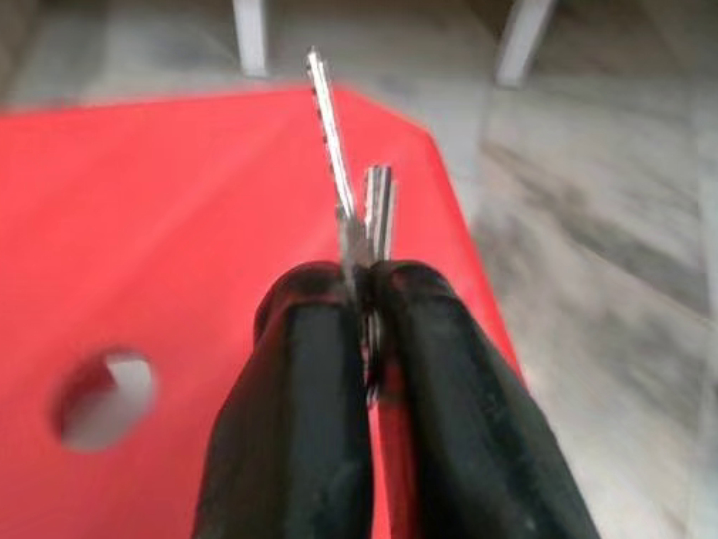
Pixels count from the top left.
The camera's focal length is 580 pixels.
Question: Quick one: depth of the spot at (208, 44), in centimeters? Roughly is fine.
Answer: It's 87 centimetres away.

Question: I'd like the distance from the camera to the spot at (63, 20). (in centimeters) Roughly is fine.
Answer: 88 centimetres from the camera.

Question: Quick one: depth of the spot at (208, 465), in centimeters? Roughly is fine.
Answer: I'd estimate 6 centimetres.

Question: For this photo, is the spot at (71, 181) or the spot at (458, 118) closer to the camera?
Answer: The nearer one is the spot at (71, 181).

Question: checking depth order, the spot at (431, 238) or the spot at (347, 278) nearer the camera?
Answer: It looks like the spot at (347, 278) is nearer.

